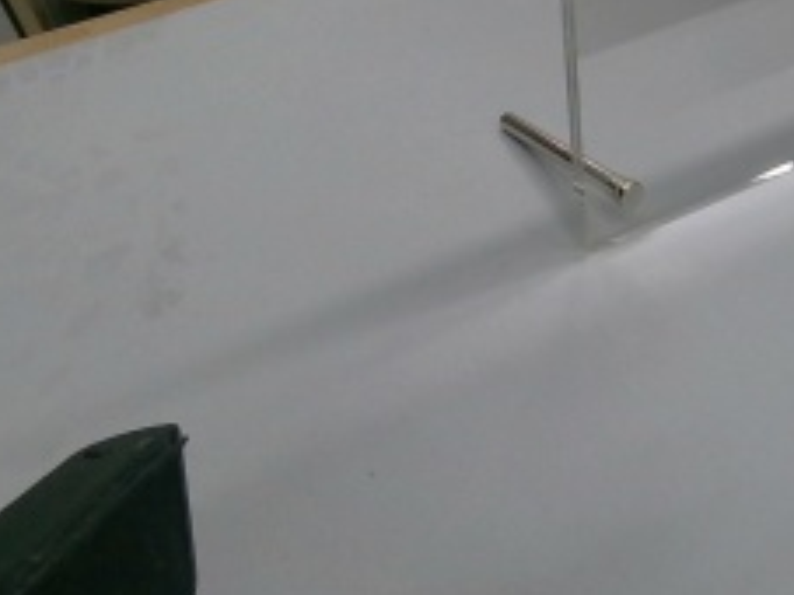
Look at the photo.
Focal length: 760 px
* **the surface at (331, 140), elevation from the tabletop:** 0.0 cm.
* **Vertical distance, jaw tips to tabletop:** 5.5 cm.
